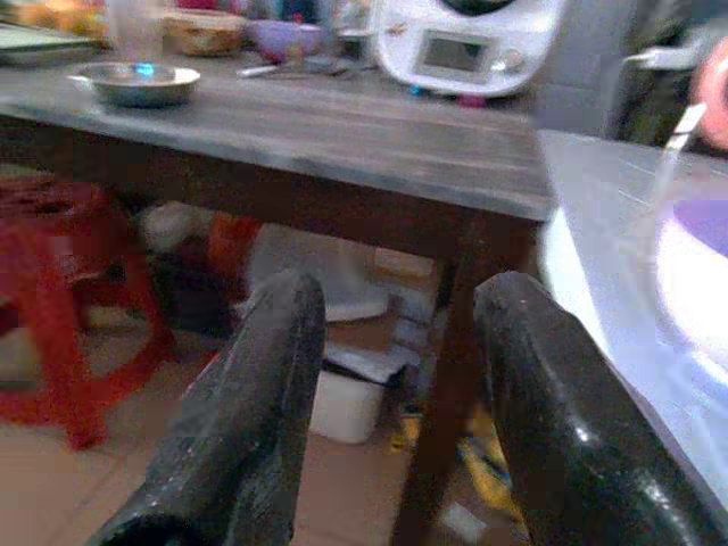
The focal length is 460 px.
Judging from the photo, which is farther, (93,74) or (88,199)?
(88,199)

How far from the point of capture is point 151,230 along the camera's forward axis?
1053 millimetres

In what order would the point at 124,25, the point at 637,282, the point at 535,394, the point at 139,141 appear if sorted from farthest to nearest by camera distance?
the point at 124,25 > the point at 139,141 > the point at 637,282 > the point at 535,394

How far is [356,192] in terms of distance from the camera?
0.425 meters

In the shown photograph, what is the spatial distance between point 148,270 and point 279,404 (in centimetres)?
99.0

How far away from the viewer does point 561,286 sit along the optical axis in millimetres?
322

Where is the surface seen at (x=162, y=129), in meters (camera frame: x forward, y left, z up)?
(0.441, 0.194, 0.133)

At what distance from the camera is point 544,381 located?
0.067 meters

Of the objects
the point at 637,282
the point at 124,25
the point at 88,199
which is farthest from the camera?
the point at 88,199

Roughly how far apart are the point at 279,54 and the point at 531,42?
429 mm

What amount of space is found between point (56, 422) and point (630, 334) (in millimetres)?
973

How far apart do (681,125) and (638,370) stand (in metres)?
0.630

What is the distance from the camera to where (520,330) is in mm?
77

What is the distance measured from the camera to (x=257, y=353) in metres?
0.068

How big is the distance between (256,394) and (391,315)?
85.0 cm

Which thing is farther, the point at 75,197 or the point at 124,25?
the point at 75,197

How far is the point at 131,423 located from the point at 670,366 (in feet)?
3.179

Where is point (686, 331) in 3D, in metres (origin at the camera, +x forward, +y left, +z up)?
(0.239, -0.168, -0.033)

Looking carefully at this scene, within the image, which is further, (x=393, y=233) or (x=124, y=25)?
(x=124, y=25)

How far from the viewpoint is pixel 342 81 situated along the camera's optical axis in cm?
76.6

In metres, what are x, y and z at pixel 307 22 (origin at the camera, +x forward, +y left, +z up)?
(0.935, 0.115, 0.500)

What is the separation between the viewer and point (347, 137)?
0.484 m

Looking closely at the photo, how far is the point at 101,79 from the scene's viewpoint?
51.1cm
